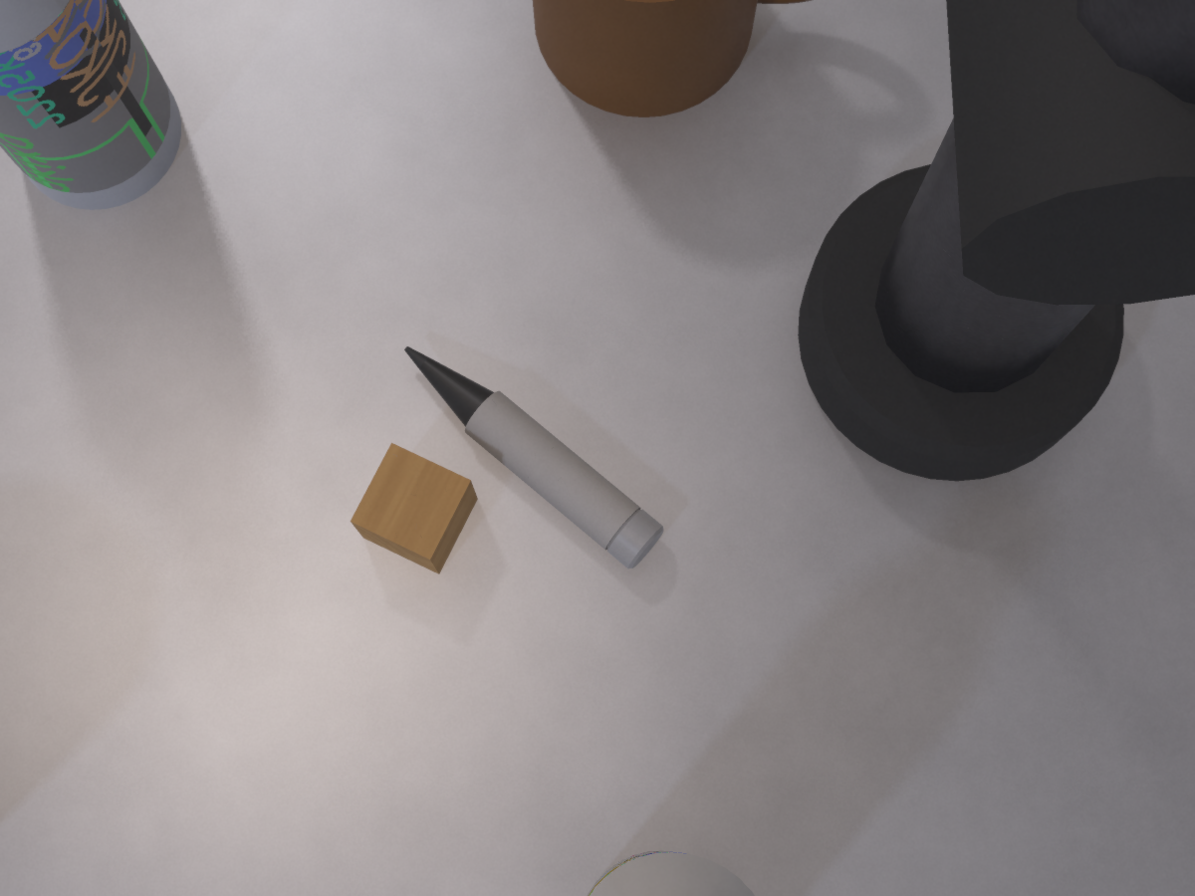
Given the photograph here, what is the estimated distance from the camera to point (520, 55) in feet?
1.873

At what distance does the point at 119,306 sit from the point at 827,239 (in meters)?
0.241

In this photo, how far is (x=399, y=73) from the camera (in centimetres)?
56.9

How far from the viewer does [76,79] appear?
1.572 ft

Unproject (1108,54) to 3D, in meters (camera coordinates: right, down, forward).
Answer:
(0.102, -0.078, 0.319)

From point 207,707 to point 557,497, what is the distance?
0.131m

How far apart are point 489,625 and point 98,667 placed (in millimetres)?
127

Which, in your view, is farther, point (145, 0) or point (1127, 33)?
point (145, 0)

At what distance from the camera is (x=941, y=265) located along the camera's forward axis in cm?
43.2

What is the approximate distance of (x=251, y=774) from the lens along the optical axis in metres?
0.511

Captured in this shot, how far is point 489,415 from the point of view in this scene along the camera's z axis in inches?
20.48

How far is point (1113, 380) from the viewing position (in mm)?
541

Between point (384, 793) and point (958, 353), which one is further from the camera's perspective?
point (384, 793)

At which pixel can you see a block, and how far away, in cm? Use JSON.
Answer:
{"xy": [414, 508], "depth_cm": 50.2}

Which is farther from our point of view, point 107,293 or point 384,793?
point 107,293

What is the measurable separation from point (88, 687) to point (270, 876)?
8.6 centimetres

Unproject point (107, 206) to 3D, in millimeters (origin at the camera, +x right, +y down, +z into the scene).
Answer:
(-170, -84, 556)

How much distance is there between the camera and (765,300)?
1.798 feet
